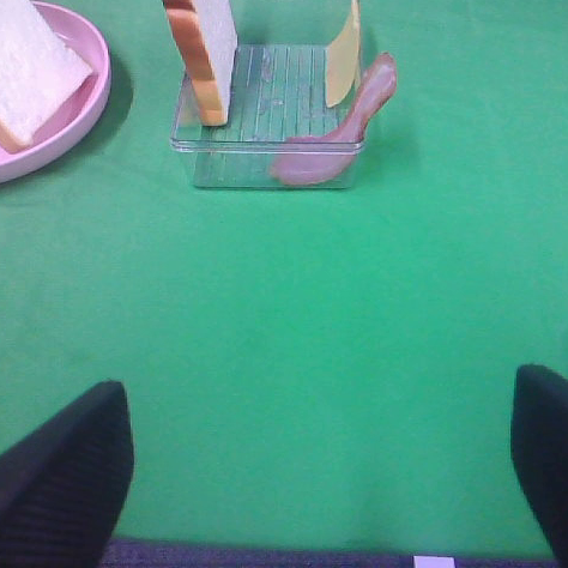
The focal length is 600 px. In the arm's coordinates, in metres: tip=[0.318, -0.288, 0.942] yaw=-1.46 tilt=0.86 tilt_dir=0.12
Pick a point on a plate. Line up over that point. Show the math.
Plate: at (92, 95)
Spot straight below the gripper: (306, 519)
Gap right in the picture: about -0.169 m
Gap up in the picture: about 0.315 m
Picture right, in the arm's axes = (cos(yaw), sin(yaw)) = (cos(-1.46), sin(-1.46)) = (0.111, -0.994)
Picture up, in the arm's axes = (-sin(yaw), cos(yaw)) = (0.994, 0.111)
Move = gap right * picture right + gap up * picture up = -0.169 * (0.111, -0.994) + 0.315 * (0.994, 0.111) = (0.294, 0.203) m
Goal = tip + move = (0.318, -0.288) + (0.294, 0.203) = (0.612, -0.085) m
Distance to move = sqrt(0.294^2 + 0.203^2) = 0.357 m
Lined up already (within 0.02 m)? 0.357 >= 0.02, so no
